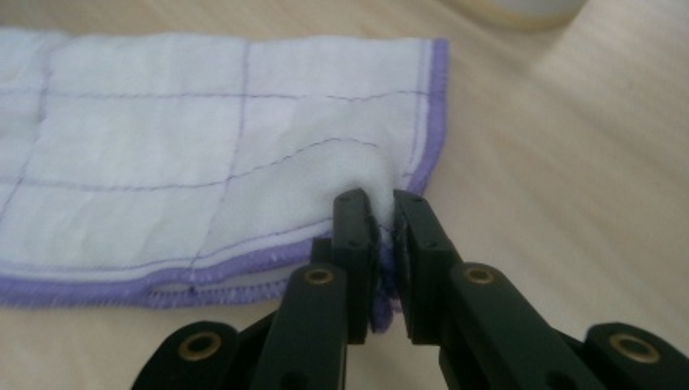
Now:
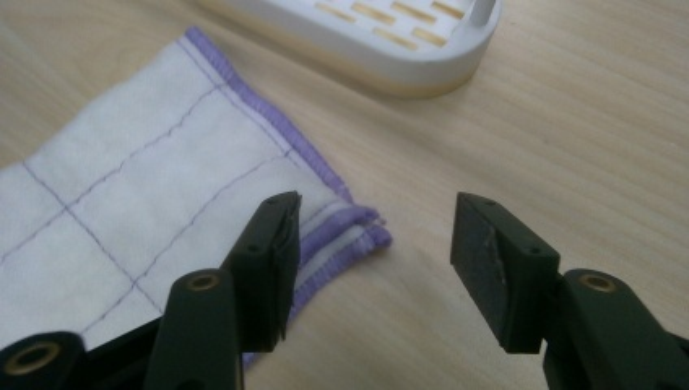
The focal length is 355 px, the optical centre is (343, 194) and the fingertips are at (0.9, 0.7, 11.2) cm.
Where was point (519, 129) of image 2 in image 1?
[606, 70]
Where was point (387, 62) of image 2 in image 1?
out of view
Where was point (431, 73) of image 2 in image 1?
[538, 1]
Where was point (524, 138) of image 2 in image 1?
[609, 79]
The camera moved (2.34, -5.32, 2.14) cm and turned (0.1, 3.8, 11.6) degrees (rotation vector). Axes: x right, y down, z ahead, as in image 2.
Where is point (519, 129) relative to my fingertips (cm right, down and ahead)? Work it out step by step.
Same point in image 1: (606, 70)
Lens distortion: small
Corrected for the turn = (606, 70) rotated by (-0.1, -3.8, -11.6) degrees = (543, 30)
Shift in y = 30 - 129 = -99 px
Pixels from centre = 30 - 194 = -164 px
Depth = (focal length * move down - pixels from centre * move ahead) / shift = (355 * (-5.32) - (-164) * 2.14) / (-99) = (-1888.6 - (-350.96)) / (-99) = -1537.64 / (-99) = 15.5 cm
Right of the camera = (x - centre x) * depth / focal length = (519 - 343) * 15.5 / 355 = 7.7 cm
Down from the camera = (y - centre y) * depth / focal length = (129 - 194) * 15.5 / 355 = -2.8 cm
Offset = (right, down, depth) - fingertips = (7.7, -2.8, 15.5) - (0.9, 0.7, 11.2) = (6.8, -3.5, 4.3) cm
Is that point where the fingertips would close? no
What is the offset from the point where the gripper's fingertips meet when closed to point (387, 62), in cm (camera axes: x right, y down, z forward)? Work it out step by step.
Same point in image 1: out of view, so can't triangulate
Depth by eye: about 14.3 cm
Right of the camera = (x - centre x) * depth / focal length = (387 - 343) * 14.3 / 355 = 1.8 cm
Down from the camera = (y - centre y) * depth / focal length = (62 - 194) * 14.3 / 355 = -5.3 cm
Offset = (right, down, depth) - fingertips = (1.8, -5.3, 14.3) - (0.9, 0.7, 11.2) = (0.9, -6.0, 3.1) cm
Is that point where the fingertips would close? no
